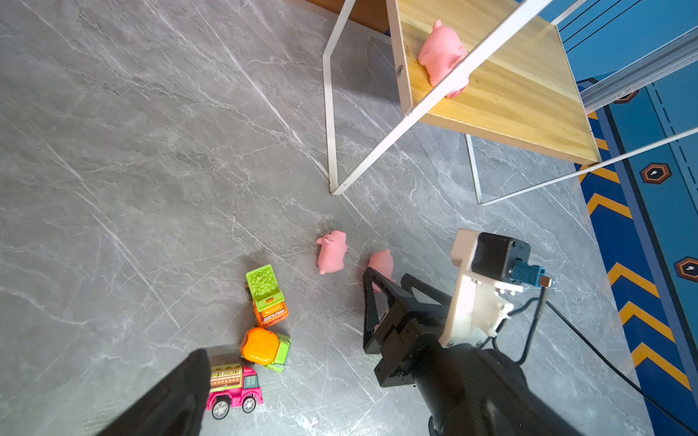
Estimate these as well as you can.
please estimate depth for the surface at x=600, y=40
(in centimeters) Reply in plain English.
55 cm, roughly.

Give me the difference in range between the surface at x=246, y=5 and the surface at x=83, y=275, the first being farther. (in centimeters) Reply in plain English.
About 13 cm.

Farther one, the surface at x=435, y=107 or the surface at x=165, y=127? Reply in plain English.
I think the surface at x=165, y=127.

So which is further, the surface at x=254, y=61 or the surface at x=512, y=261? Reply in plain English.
The surface at x=254, y=61 sits farther back.

